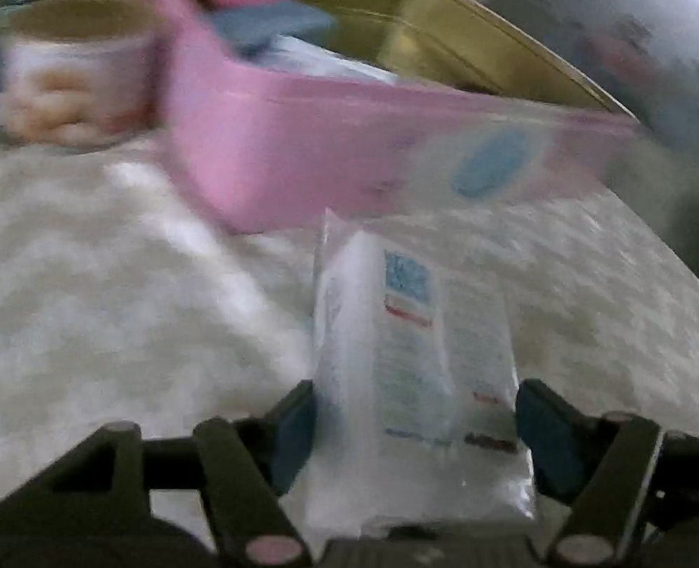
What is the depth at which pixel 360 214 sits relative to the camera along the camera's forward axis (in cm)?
23.2

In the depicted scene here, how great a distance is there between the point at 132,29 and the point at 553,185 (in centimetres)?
25.2

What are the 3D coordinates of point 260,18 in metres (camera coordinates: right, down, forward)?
(-0.061, -0.164, 0.296)

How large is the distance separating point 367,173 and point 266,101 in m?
0.062

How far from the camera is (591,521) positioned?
0.059 m

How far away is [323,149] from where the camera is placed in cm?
19.4

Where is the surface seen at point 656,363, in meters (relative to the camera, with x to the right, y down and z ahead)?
(0.155, 0.042, 0.232)

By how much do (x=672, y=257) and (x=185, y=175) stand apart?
32.9 cm

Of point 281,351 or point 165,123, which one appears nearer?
point 281,351

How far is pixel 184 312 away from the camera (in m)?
0.168

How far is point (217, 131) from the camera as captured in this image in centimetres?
18.3

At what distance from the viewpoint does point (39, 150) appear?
0.201 m

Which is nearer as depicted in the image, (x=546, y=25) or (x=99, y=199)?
(x=99, y=199)

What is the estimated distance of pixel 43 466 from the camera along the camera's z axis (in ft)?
0.382

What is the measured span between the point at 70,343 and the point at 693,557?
0.161 meters

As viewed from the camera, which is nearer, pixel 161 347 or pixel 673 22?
pixel 161 347

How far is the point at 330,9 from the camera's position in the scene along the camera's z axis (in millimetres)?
451

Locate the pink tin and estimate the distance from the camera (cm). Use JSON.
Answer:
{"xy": [345, 138], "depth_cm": 19.5}
